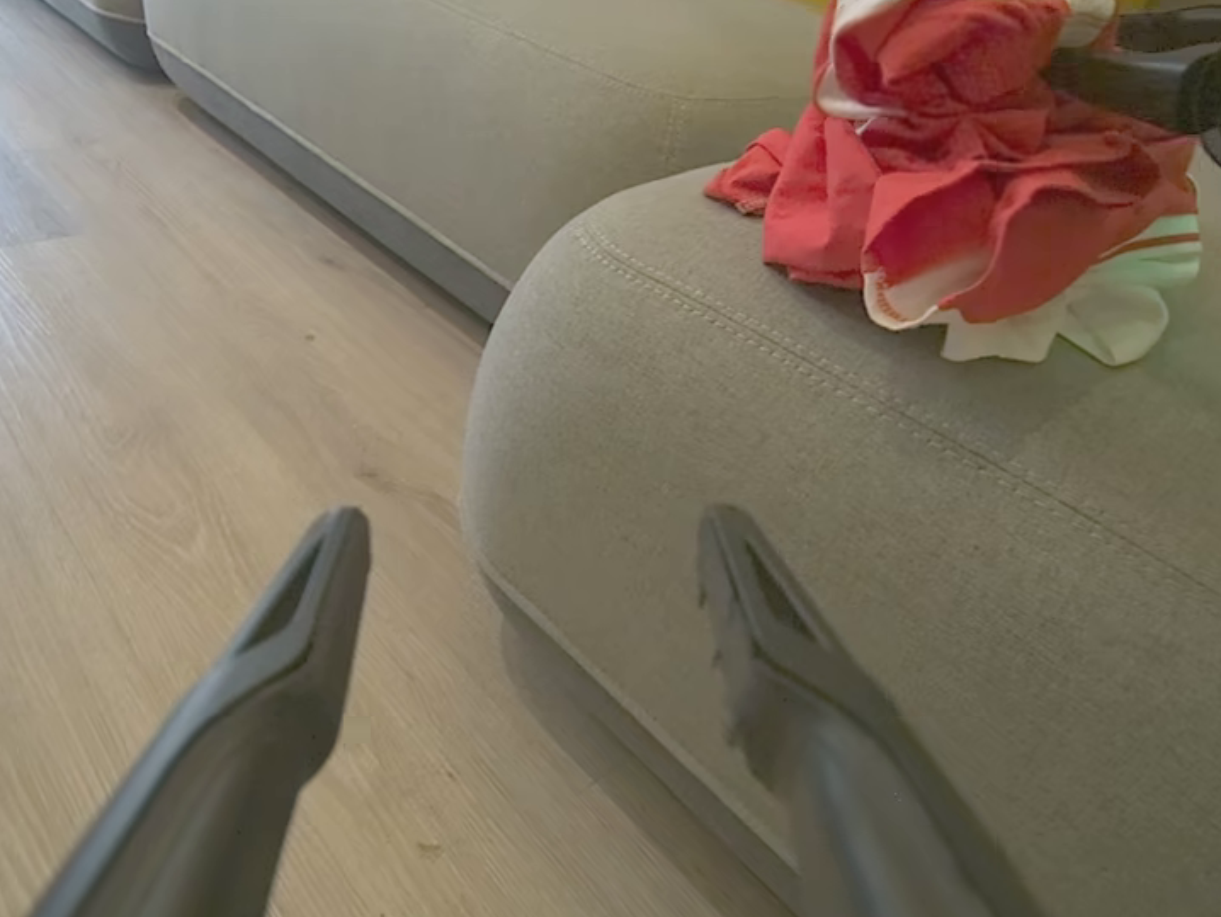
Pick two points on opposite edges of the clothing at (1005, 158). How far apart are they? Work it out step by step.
True span: about 17.9 cm
Edge pixels: (817, 56), (1194, 261)
Span in the image = sqrt((1194 - 817)^2 + (261 - 56)^2) = 429 px
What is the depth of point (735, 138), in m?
0.705
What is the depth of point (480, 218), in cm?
85.0
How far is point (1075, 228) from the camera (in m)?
0.299
